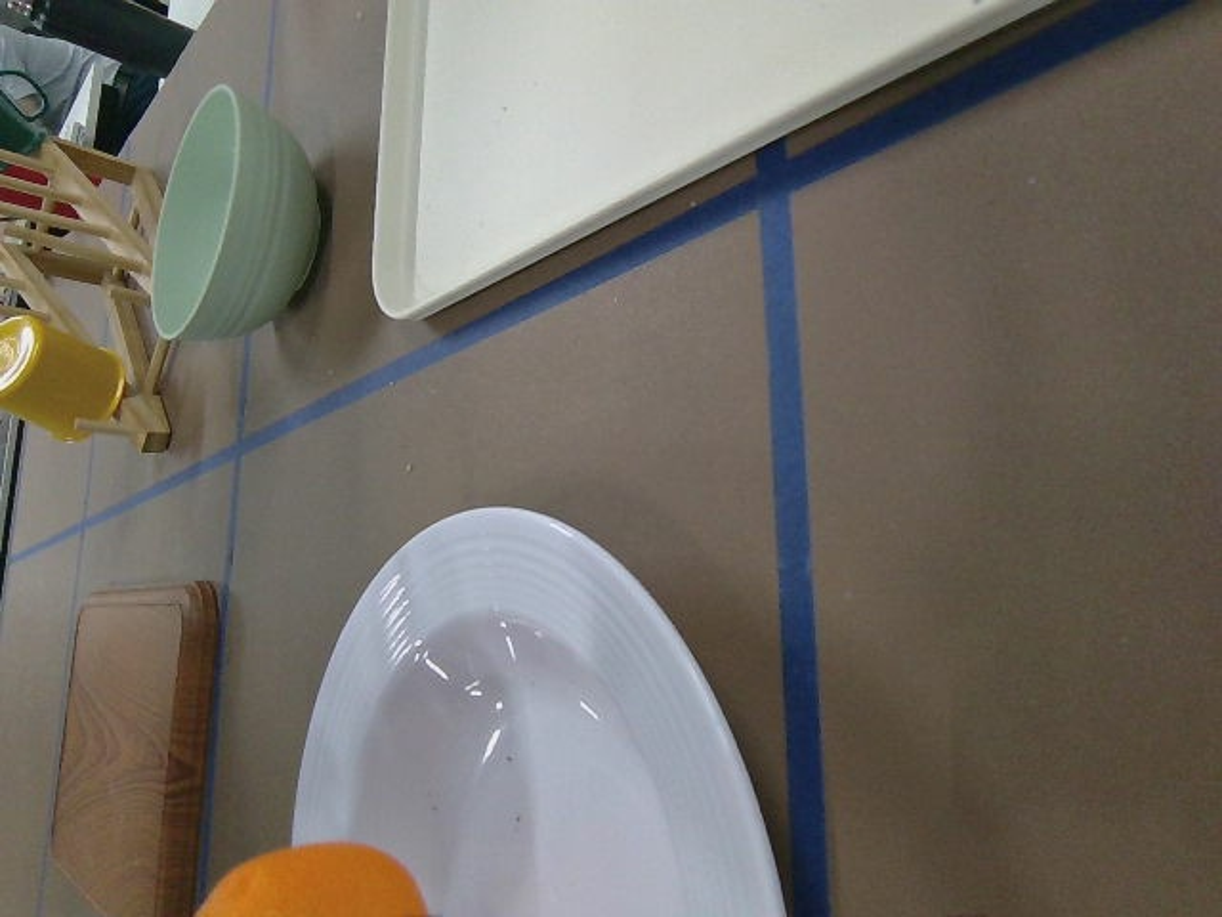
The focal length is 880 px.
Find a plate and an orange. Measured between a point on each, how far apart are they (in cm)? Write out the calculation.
Plate: pixel (520, 734), depth: about 27.3 cm
Orange: pixel (316, 879), depth: about 22.7 cm
Gap across the image: about 5.3 cm
Depth gap = 27.3 - 22.7 = 4.6 cm
Total distance = sqrt(gap across the image^2 + depth gap^2) = sqrt(5.3^2 + 4.6^2) = 7.0 cm
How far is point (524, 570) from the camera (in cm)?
24.1
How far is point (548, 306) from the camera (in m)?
0.31
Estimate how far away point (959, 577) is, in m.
0.18
